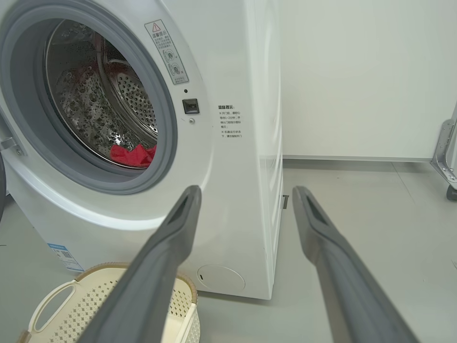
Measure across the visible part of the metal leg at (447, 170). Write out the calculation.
Actual size ≈ 23.5 cm
Opposite edges: (440, 131), (453, 200)
Size in the image = sqrt((453 - 440)^2 + (200 - 131)^2) = 70 px
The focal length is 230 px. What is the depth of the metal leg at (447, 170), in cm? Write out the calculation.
Distance from the camera = focal length * actual size / size in the image = 230 * 23.5 / 70 = 77.2 cm
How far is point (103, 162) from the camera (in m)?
0.488
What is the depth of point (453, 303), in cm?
47.8
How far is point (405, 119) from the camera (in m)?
0.768
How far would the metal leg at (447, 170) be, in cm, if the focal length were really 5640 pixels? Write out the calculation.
Distance from the camera = focal length * actual size / size in the image = 5640 * 23.5 / 70 = 1893.4 cm
